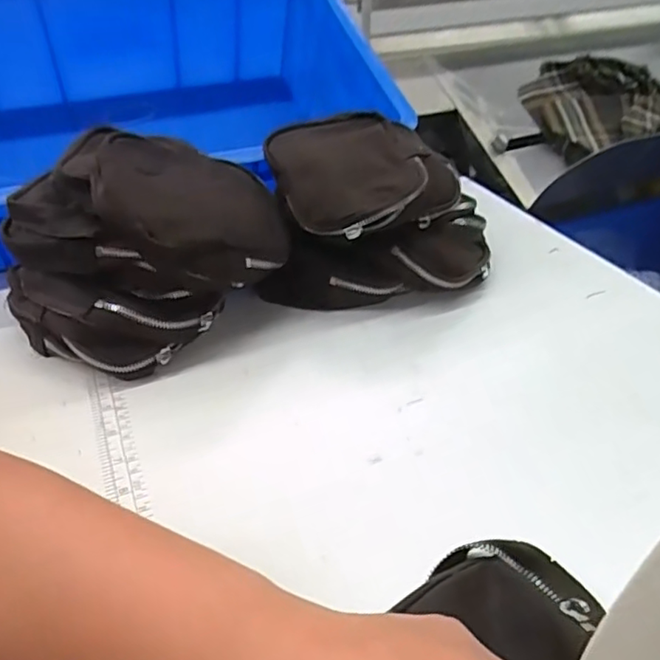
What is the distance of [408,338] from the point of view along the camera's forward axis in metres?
0.458

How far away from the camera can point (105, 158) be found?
0.408 m

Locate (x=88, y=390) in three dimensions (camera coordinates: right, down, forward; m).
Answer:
(-0.169, 0.043, 0.415)

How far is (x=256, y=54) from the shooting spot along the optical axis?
33.59 inches

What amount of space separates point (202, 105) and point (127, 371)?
2.032ft

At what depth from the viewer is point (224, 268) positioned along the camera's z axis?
0.417m

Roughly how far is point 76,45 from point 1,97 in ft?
0.409

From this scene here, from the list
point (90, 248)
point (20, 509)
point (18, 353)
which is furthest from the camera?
point (18, 353)

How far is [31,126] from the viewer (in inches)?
32.12

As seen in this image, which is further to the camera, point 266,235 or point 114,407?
point 266,235

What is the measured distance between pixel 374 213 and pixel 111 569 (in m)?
0.301

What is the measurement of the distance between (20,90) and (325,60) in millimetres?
419

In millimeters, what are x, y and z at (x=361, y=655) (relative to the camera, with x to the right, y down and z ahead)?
(11, 115, 208)

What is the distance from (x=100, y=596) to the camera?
22.6 centimetres

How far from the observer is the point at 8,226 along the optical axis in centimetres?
42.1

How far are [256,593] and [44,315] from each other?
0.904ft

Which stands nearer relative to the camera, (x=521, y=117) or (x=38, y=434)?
(x=38, y=434)

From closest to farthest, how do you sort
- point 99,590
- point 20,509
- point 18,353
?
point 99,590, point 20,509, point 18,353

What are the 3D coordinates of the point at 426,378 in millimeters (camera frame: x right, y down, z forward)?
(68, 34, 419)

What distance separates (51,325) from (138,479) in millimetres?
141

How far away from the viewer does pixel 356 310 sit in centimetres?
48.9

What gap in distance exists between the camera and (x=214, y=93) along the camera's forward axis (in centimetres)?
89.3

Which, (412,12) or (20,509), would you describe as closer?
(20,509)
